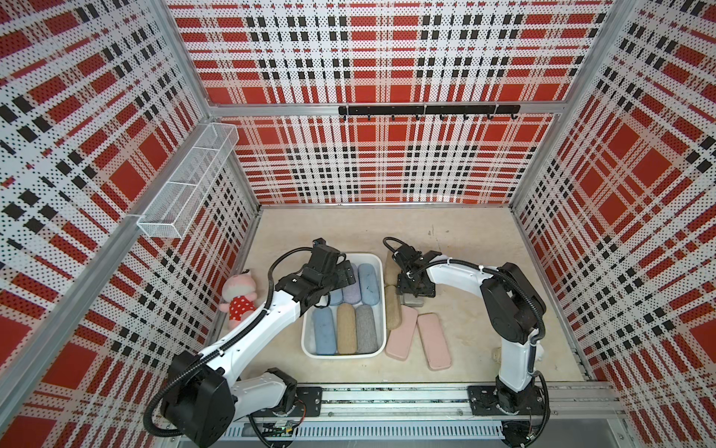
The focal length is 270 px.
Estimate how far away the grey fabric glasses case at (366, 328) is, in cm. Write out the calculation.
Edge pixels: (364, 304), (367, 353)
Physical span ≈ 15.1 cm
Span in the image = √((367 - 364)² + (353 - 304)²) = 49 px
Distance from the camera = focal length · physical span / span in the image = 270 · 15.1 / 49 = 83.2 cm
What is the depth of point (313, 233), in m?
1.16
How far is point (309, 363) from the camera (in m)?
0.82
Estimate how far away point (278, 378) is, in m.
0.65
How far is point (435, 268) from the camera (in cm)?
65.9
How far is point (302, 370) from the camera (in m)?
0.81
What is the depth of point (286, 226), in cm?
116.7
